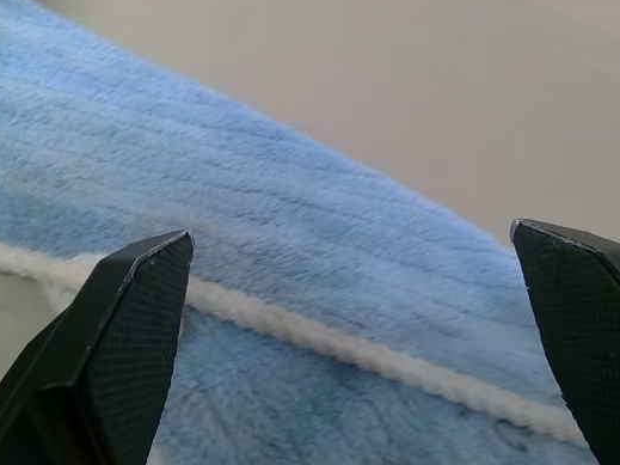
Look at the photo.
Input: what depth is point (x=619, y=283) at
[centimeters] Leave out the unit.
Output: 6.9
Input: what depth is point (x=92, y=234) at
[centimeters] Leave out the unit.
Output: 14.8
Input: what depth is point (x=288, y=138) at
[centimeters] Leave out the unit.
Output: 19.2
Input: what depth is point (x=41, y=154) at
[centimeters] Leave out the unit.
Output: 16.8
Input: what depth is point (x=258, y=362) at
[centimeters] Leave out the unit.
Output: 12.5
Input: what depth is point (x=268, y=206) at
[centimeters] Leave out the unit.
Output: 16.4
